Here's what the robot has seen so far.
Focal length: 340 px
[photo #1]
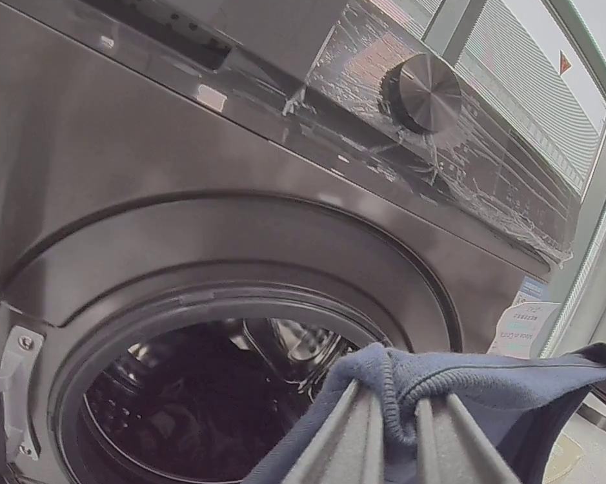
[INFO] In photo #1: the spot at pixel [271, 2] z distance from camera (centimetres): 16.9
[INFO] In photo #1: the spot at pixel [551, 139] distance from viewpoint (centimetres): 131.4
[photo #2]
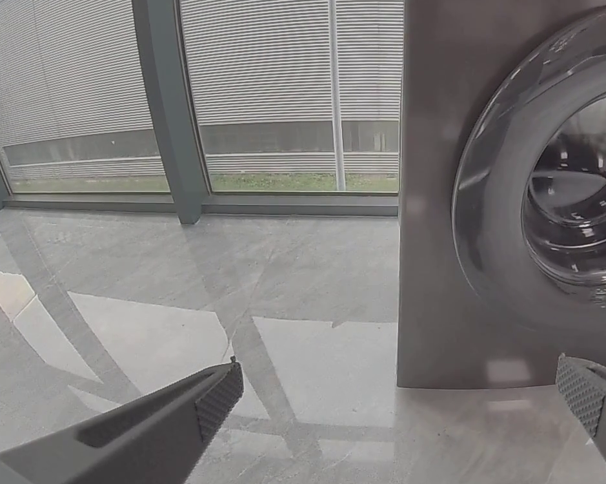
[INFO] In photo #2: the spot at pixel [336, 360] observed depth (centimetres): 72.8
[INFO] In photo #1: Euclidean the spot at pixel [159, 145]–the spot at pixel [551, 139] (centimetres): 178.6
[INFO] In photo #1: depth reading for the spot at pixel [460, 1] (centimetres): 86.7
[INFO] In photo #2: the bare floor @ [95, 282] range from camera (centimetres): 107.6
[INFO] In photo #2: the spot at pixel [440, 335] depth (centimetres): 50.6
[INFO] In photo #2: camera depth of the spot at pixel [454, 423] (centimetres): 55.7
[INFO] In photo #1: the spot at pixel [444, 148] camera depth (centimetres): 22.9
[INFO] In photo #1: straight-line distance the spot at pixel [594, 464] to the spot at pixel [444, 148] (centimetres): 200.7
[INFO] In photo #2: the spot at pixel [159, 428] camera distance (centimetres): 7.4
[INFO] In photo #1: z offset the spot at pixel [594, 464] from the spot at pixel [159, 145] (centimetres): 93.0
